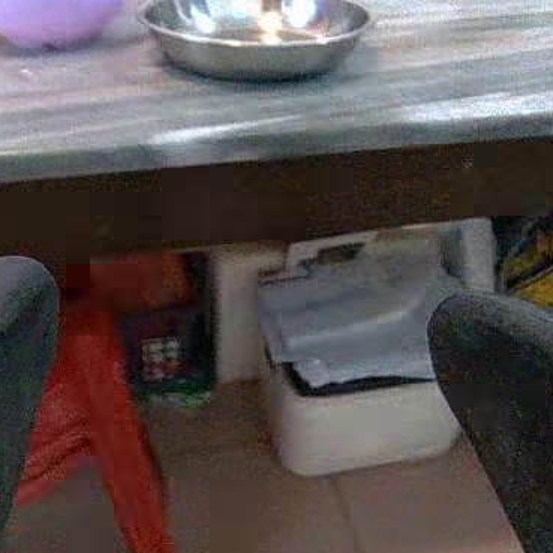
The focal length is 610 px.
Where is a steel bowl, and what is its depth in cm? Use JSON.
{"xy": [255, 30], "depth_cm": 42.0}
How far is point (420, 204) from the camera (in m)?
0.338
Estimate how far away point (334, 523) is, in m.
0.919
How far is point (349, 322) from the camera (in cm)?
89.6
